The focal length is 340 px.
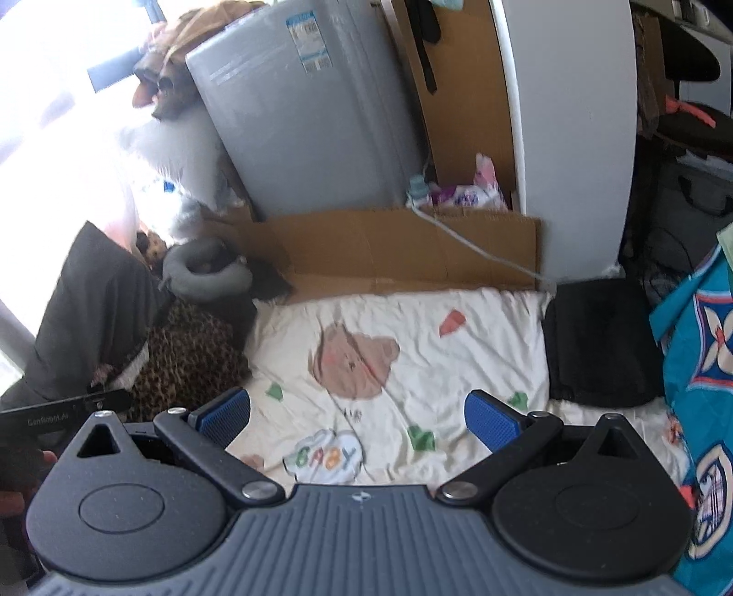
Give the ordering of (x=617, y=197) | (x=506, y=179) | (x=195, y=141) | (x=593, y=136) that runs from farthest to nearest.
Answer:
(x=506, y=179) > (x=195, y=141) > (x=617, y=197) > (x=593, y=136)

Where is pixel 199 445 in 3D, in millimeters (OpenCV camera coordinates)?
(-40, 32, 71)

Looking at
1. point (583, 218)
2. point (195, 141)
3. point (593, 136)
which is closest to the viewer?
point (593, 136)

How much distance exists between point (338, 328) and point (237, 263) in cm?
40.9

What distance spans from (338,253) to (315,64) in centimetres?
51.5

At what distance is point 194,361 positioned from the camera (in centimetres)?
71.4

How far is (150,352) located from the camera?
743mm

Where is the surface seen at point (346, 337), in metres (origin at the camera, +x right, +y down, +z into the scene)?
(-0.044, 0.062, 0.816)

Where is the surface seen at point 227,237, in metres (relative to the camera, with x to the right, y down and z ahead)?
(-0.439, -0.236, 1.012)

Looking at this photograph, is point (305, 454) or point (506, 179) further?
point (506, 179)

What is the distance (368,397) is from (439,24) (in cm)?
89.6

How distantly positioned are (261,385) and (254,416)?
85 mm

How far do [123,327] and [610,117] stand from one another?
1.217 meters

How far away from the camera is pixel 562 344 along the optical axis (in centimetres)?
58.5

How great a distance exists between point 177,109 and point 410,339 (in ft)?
2.864

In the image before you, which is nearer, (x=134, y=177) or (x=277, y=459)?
(x=277, y=459)

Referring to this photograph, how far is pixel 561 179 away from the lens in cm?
53.6

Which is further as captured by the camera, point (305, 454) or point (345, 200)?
point (345, 200)

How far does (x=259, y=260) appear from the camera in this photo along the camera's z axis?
1.065 m

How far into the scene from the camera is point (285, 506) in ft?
0.171

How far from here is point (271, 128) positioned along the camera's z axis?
2.382ft

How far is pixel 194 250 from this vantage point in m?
0.962

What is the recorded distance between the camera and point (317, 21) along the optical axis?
19.81 inches
